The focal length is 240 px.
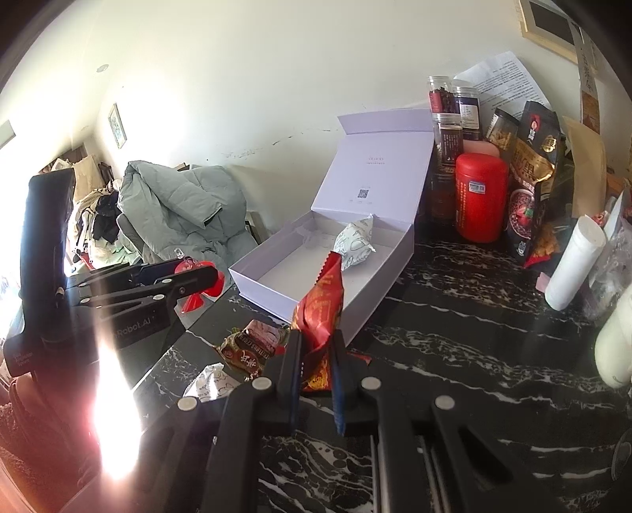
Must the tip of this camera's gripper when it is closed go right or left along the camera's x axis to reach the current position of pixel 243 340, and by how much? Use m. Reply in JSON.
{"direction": "left", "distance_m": 0.081}

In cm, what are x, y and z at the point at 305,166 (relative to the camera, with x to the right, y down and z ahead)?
(-2.8, -35.5, 75.6)

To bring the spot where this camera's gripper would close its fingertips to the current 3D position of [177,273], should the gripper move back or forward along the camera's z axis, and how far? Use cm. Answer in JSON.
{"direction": "forward", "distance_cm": 2.9}

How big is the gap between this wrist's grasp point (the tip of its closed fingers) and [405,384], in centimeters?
16.4

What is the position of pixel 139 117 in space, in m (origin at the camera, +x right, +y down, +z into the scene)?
(-1.142, -1.019, 1.029)

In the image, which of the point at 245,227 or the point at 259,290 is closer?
the point at 259,290

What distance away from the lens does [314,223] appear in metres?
0.516

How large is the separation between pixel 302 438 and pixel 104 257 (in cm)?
217.1

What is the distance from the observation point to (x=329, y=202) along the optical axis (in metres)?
0.480

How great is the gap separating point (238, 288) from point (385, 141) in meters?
0.430

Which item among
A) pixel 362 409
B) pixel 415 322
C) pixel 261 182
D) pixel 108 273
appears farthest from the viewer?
pixel 261 182

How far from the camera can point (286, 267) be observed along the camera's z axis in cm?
45.3

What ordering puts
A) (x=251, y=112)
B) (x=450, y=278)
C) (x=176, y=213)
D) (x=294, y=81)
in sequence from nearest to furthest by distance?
(x=450, y=278)
(x=294, y=81)
(x=251, y=112)
(x=176, y=213)

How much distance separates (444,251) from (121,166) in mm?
2613

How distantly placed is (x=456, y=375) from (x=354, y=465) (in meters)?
0.144

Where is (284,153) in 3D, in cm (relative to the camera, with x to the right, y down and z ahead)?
(-10.1, -41.4, 76.2)

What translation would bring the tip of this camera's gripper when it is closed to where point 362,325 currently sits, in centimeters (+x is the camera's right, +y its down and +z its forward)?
(6.3, 3.2, 18.0)

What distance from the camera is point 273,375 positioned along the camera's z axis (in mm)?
82

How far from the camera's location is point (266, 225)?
3.440ft

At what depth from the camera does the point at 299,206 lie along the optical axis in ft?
2.896

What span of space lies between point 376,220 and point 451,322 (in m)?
0.220

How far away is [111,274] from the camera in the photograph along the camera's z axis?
14.6 cm

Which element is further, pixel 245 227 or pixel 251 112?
pixel 245 227

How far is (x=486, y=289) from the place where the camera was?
11.64 inches

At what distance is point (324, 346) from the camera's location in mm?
109

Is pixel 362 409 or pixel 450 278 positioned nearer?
pixel 362 409

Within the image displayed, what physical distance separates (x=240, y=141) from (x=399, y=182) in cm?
69.8
